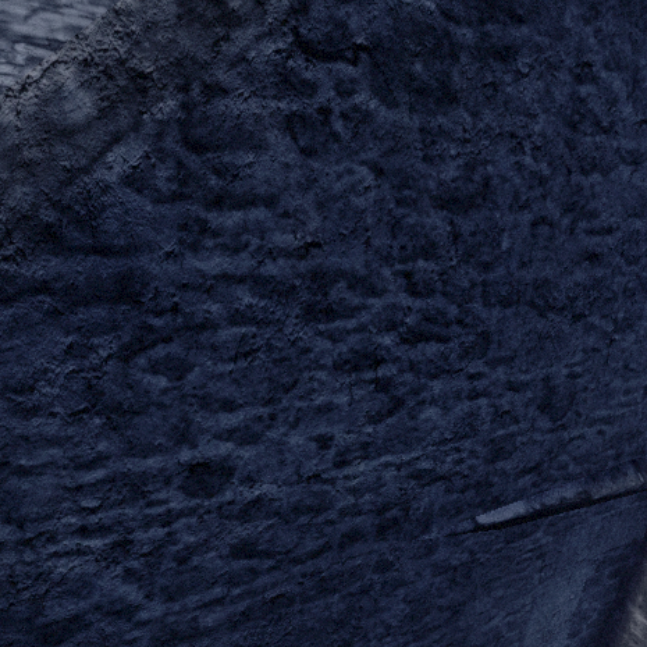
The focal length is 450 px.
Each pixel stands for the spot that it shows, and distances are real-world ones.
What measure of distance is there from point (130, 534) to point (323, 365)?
111 cm

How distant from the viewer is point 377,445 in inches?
94.2

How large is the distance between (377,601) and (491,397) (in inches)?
57.1

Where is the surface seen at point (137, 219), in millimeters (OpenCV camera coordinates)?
(-660, -367, 1515)

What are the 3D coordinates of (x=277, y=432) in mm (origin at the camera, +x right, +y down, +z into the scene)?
(-221, 504, 2054)

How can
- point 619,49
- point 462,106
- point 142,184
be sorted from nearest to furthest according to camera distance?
point 142,184 → point 462,106 → point 619,49

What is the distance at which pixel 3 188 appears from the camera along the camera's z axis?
4.29 feet

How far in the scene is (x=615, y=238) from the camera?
113 inches

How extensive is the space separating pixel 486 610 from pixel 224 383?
2.97 meters

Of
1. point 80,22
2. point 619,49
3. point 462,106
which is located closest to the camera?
point 462,106

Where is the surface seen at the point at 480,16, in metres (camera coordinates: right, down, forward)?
(0.66, -1.31, 1.98)

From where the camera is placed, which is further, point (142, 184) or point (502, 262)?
point (502, 262)

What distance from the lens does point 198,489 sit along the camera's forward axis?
1932 millimetres

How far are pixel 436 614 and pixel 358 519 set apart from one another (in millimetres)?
1266

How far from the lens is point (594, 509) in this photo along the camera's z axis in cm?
382

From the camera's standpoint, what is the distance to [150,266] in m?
1.58

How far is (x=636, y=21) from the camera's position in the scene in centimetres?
244

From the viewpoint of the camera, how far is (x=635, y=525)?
4253mm

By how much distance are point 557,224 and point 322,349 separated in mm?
1547

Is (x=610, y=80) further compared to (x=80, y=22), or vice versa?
(x=80, y=22)

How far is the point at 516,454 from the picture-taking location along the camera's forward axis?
3.04 meters

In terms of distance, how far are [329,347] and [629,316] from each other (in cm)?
232

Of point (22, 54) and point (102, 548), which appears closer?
point (102, 548)
